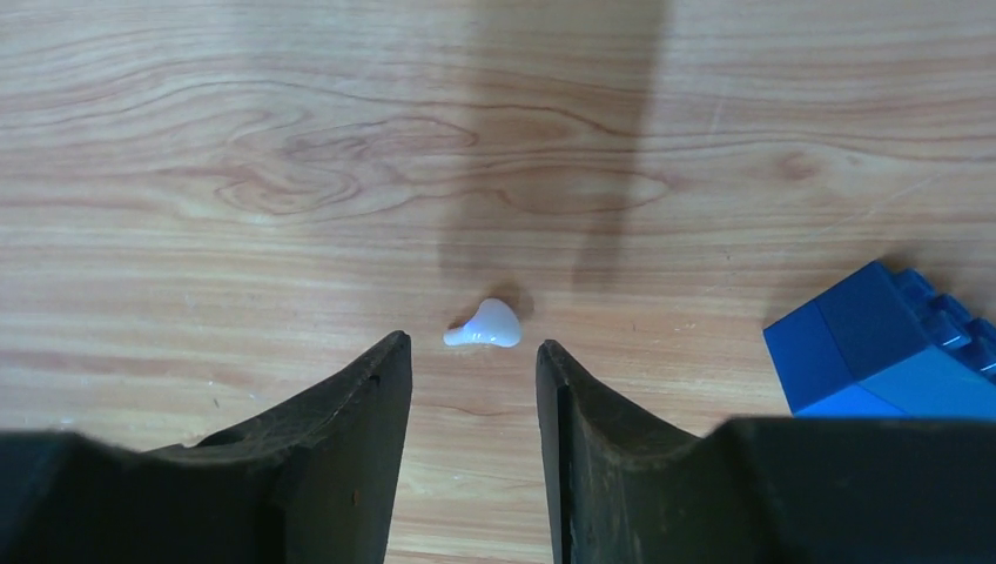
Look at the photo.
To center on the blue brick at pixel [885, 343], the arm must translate right.
